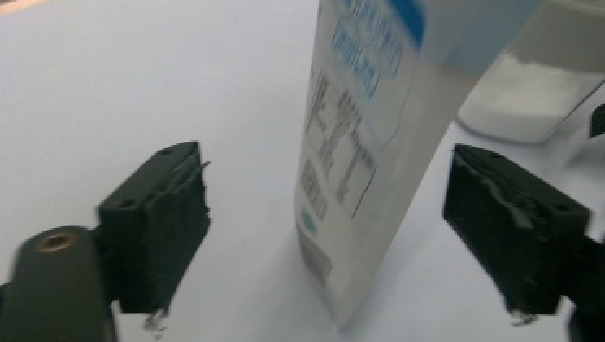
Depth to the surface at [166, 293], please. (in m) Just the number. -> 0.079
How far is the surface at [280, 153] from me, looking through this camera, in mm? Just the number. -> 233
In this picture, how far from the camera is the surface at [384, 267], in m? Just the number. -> 0.194
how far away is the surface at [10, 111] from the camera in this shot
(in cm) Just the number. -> 23.4
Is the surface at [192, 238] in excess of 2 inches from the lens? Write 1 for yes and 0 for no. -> 1
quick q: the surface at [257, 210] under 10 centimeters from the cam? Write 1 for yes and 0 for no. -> 0
